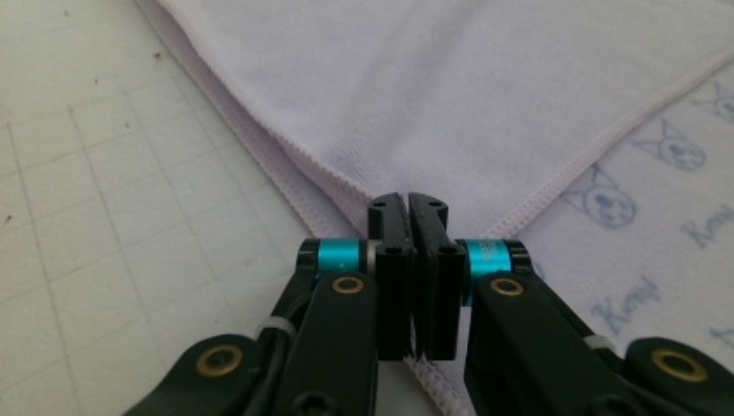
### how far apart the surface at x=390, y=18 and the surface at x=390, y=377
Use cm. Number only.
17.1

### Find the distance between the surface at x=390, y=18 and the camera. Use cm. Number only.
19.0

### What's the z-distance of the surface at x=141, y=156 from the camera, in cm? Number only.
13.5

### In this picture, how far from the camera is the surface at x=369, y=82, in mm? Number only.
164

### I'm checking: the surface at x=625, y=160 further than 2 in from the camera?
yes

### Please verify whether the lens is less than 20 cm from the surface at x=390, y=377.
yes

